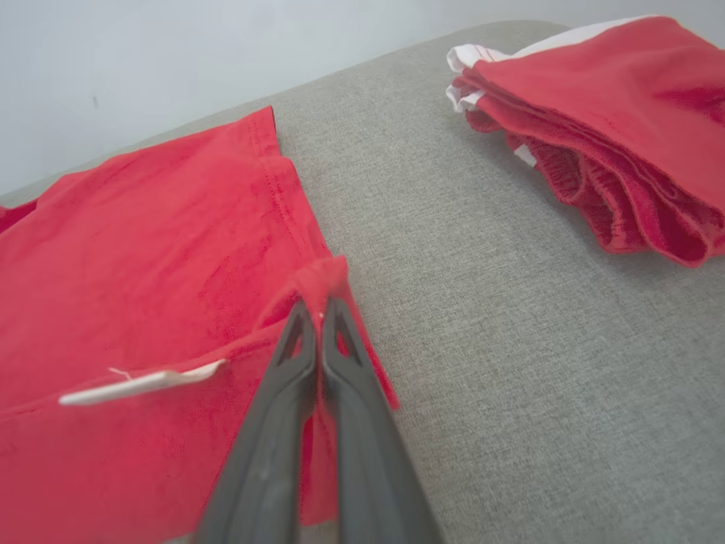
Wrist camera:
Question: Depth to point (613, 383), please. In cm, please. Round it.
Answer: approx. 14 cm

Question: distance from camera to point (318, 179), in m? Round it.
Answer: approx. 0.23 m

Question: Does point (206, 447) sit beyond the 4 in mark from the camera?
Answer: yes

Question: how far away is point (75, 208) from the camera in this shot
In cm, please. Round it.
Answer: approx. 24 cm

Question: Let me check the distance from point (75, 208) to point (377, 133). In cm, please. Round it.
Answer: approx. 21 cm

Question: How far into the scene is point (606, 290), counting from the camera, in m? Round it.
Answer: approx. 0.16 m

